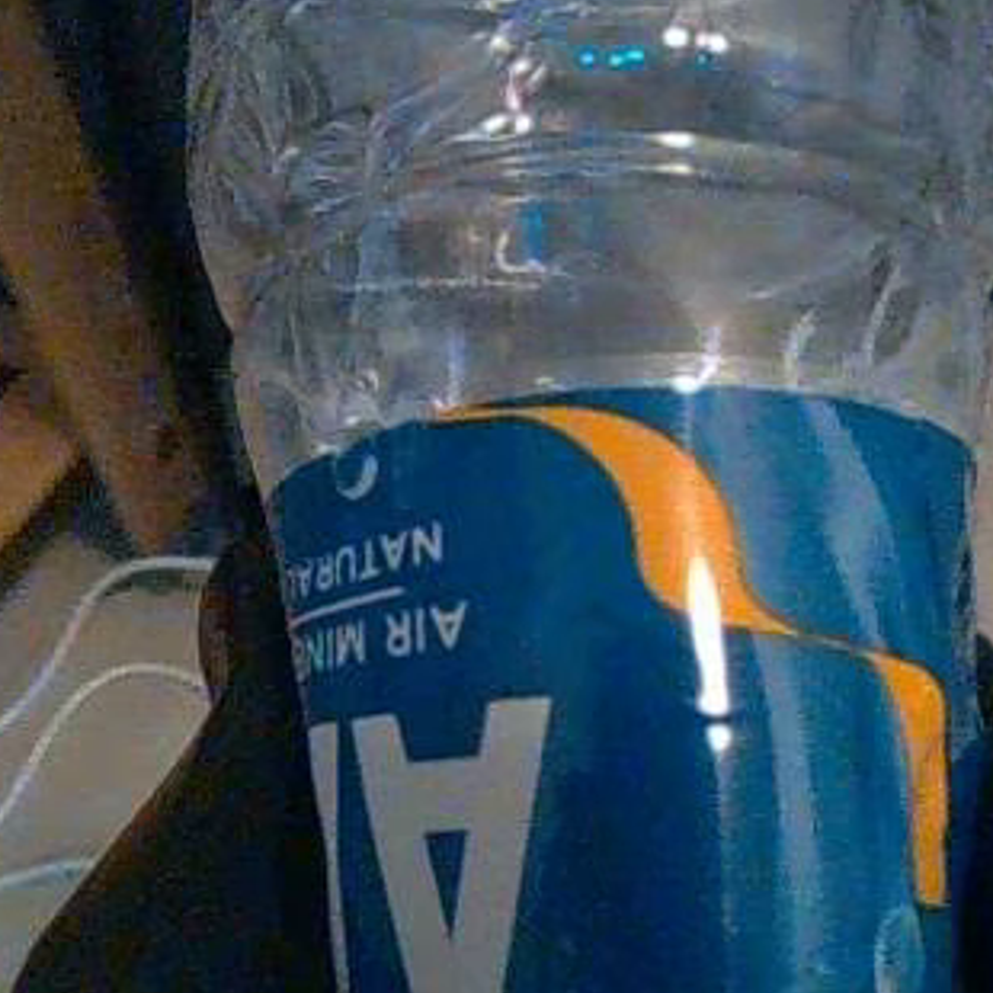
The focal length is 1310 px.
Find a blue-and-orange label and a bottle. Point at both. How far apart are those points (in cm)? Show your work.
Blue-and-orange label: pixel (635, 642), depth ≈ 5.7 cm
Bottle: pixel (607, 171), depth ≈ 6.5 cm
Gap in the image plane ≈ 2.3 cm
Depth gap = 6.5 − 5.7 = 0.8 cm
Straight-line distance = √(gap in the image plane² + depth gap²) = √(2.3² + 0.8²) = 2.4 cm
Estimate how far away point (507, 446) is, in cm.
5.9
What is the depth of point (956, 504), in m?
0.066
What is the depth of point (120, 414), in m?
0.694
